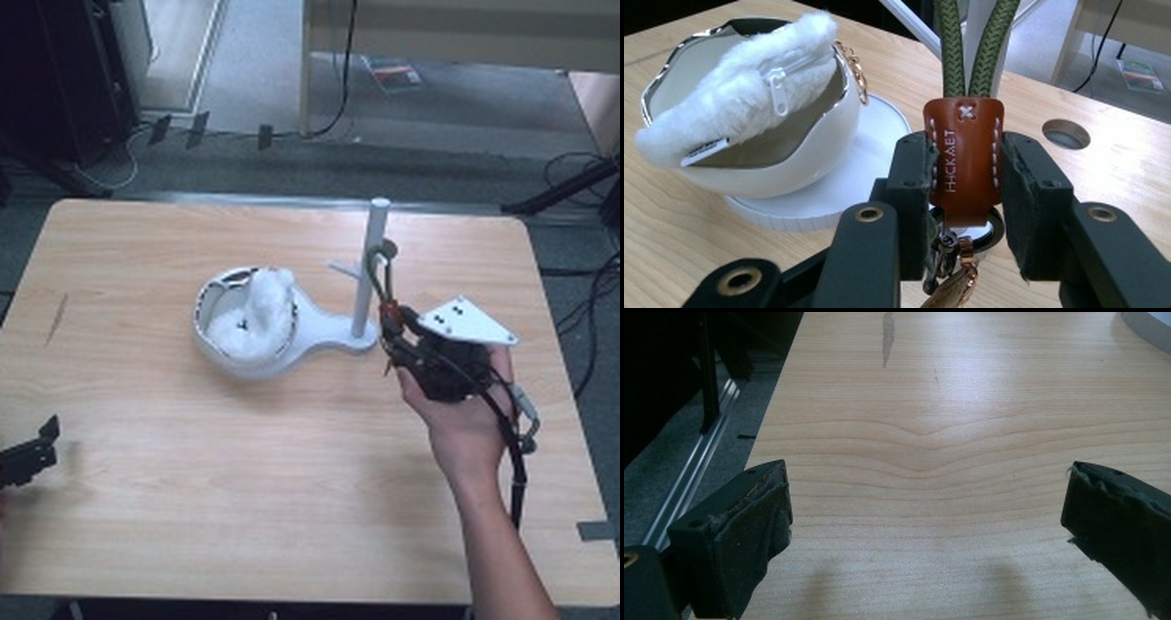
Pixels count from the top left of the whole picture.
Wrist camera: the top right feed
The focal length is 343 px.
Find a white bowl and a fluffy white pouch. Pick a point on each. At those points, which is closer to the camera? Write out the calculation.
White bowl: at (755, 167), depth ≈ 20.2 cm
Fluffy white pouch: at (739, 88), depth ≈ 16.6 cm
Compare the depths: 16.6 < 20.2
Closer to the camera: fluffy white pouch
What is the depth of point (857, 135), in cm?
31.5
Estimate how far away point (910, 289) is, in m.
0.225
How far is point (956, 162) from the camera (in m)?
0.098
